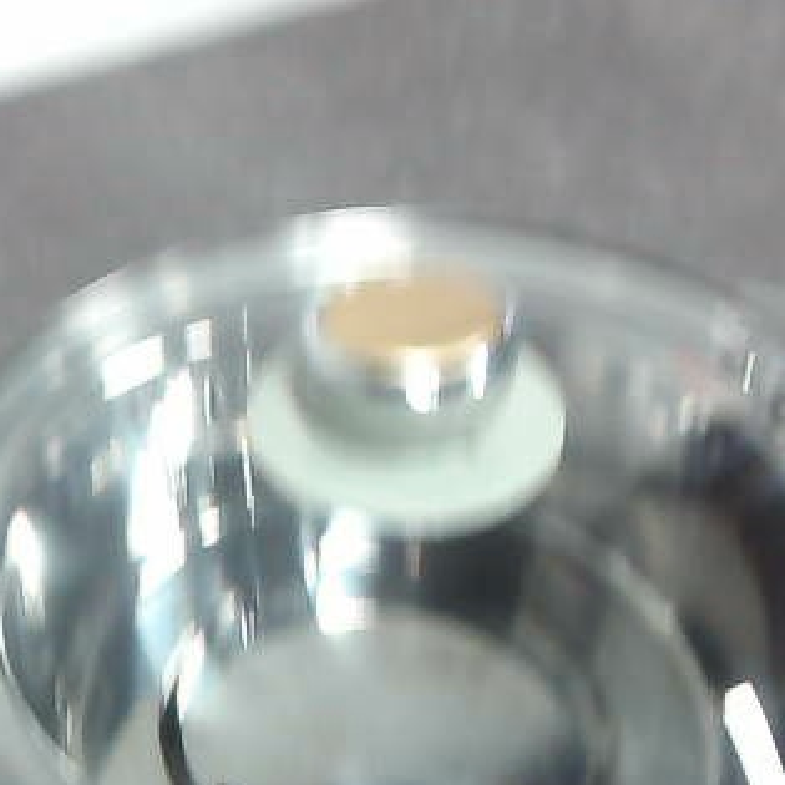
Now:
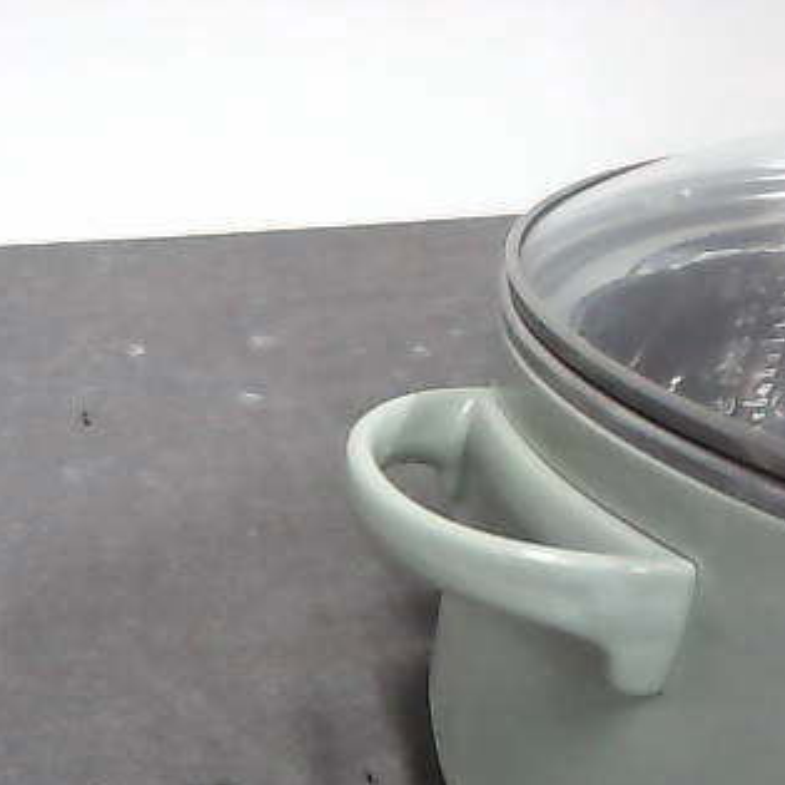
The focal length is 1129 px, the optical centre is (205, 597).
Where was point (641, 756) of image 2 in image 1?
out of view
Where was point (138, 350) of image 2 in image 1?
out of view
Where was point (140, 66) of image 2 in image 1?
out of view
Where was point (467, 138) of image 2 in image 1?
out of view
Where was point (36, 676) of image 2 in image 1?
out of view
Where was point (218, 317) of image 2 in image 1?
out of view
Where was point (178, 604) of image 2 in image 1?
out of view
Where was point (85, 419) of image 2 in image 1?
out of view
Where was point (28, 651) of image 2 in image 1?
out of view
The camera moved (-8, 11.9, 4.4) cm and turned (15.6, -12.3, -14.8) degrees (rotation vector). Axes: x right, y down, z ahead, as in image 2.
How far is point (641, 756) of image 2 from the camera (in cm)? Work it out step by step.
Match in image 1: out of view, so can't triangulate
Estimated depth: about 18.9 cm
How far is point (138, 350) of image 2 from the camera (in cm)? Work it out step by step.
Match in image 1: out of view, so can't triangulate
Estimated depth: about 56.8 cm
